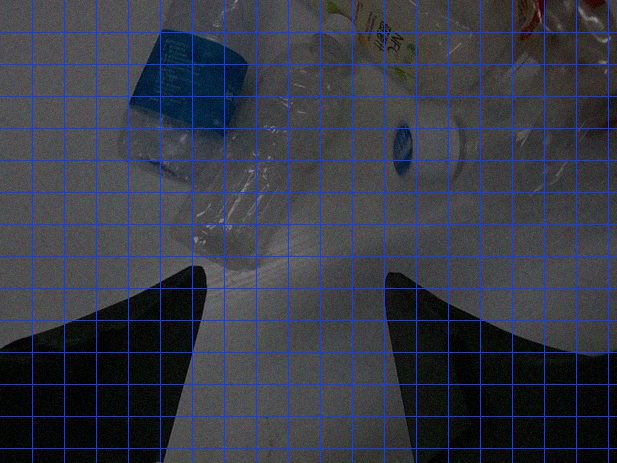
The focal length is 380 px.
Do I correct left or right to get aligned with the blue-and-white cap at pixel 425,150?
right

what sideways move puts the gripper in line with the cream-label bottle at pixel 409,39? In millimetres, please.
78 millimeters right

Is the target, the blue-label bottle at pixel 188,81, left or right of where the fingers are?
left

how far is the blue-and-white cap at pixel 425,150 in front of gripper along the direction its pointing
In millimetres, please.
around 141 millimeters

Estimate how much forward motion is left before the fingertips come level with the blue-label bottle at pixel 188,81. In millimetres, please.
around 183 millimeters

